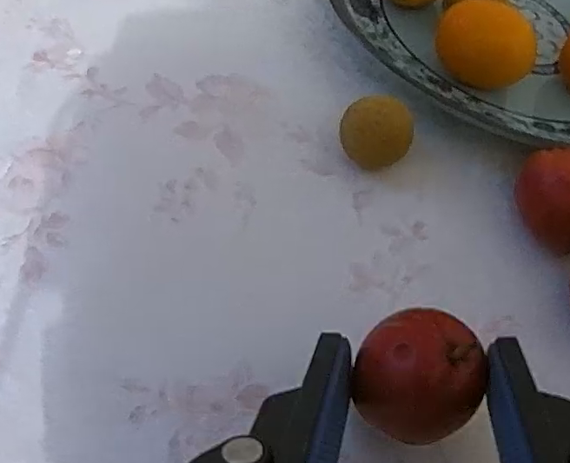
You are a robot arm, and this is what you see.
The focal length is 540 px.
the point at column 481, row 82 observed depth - 17 centimeters
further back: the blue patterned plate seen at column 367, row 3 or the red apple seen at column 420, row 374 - the blue patterned plate
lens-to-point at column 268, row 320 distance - 14 centimeters
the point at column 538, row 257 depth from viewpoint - 16 centimeters
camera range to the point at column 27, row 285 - 15 centimeters
